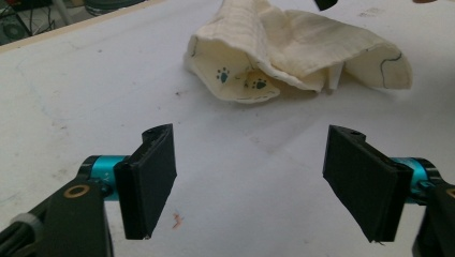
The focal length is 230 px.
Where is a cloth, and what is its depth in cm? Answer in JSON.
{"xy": [307, 53], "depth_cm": 24.8}
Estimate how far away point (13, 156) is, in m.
0.203
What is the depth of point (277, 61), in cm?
25.0
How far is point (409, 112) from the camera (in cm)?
23.0
